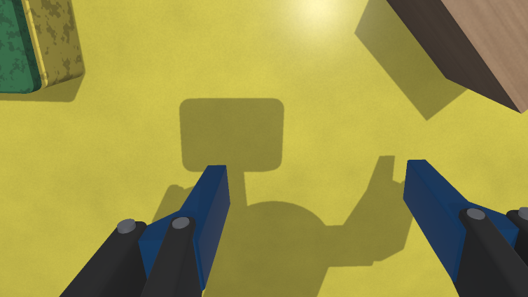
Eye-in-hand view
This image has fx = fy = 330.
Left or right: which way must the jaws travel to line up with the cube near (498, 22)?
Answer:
The cube near (498, 22)? right.
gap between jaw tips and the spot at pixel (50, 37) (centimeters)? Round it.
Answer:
12 cm away.
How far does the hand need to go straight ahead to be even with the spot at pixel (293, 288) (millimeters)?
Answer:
Looks like 28 mm.
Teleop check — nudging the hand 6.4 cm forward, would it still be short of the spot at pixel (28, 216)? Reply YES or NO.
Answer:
NO
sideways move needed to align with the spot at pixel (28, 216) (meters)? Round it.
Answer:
Just about 0.15 m left.
